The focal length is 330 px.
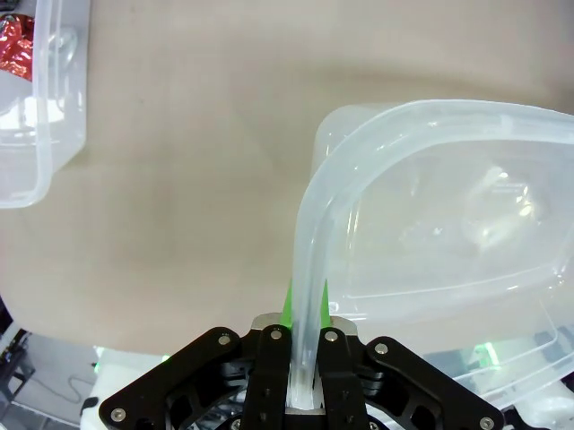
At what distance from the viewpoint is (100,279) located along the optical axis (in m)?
0.355

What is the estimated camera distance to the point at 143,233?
1.076ft

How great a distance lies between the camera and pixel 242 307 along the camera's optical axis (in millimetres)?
374

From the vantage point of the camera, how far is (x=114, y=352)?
0.514 m

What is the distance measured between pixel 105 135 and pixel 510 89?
0.417 meters

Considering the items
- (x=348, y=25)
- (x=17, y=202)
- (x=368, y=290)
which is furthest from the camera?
(x=368, y=290)

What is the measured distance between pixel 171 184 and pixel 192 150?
42 mm

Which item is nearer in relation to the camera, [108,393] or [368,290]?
[368,290]

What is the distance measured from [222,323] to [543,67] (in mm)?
490

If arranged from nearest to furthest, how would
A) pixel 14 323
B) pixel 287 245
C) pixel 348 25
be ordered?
pixel 348 25 → pixel 287 245 → pixel 14 323

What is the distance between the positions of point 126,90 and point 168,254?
179mm

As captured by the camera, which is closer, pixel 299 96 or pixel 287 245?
pixel 299 96

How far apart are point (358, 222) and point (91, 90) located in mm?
283

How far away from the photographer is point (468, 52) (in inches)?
9.83

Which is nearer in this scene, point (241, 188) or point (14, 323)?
point (241, 188)

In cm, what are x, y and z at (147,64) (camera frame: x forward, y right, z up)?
(25.3, -12.7, 14.1)

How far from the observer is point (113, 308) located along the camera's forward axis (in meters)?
0.376

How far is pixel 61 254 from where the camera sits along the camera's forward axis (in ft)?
1.114

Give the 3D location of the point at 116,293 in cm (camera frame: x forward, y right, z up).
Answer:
(36.4, -21.5, -9.3)

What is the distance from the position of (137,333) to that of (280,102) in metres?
0.349

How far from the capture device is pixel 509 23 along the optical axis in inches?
9.11

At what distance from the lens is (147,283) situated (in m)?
0.357

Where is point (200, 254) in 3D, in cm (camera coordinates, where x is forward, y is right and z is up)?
(34.1, -9.3, -3.8)
